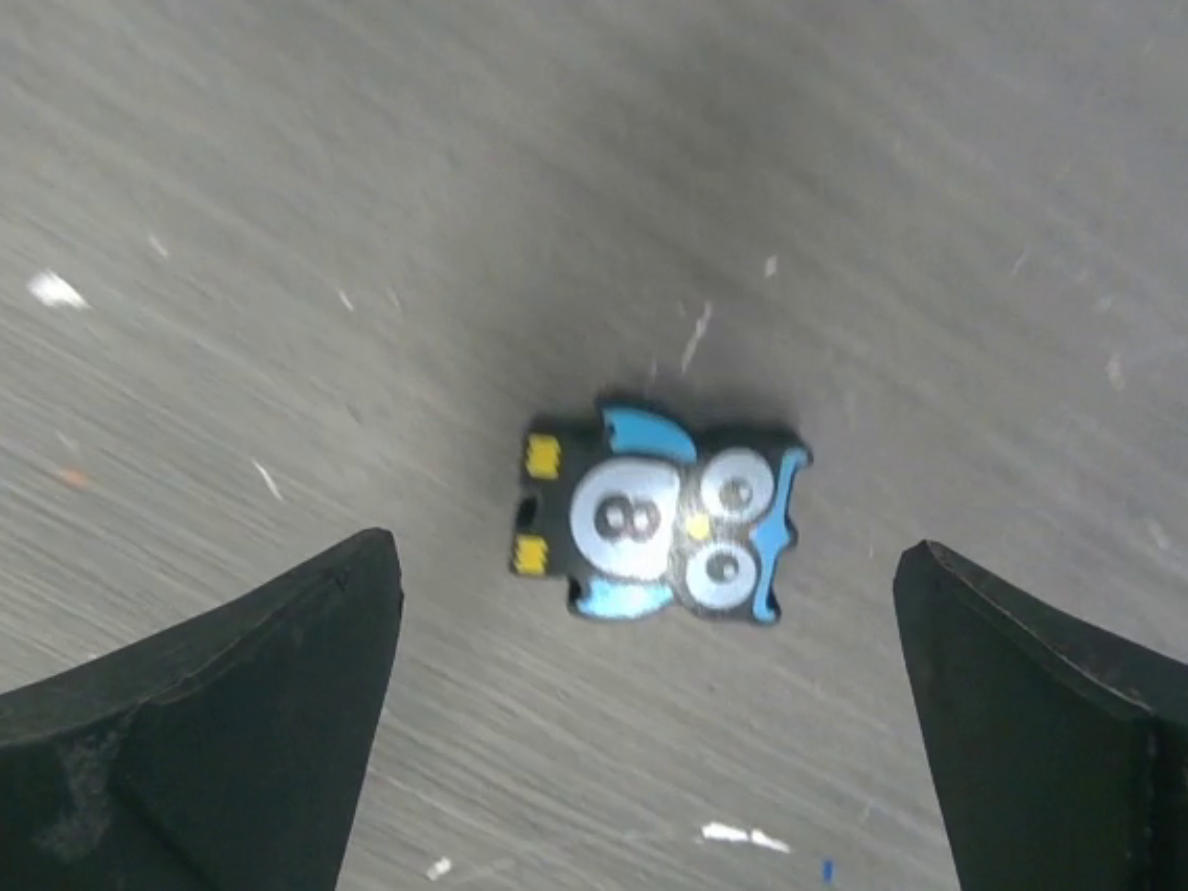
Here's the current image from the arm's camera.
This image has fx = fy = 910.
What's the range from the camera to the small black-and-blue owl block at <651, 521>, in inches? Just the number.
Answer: 8.6
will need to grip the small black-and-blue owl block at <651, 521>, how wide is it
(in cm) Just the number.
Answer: 6.7
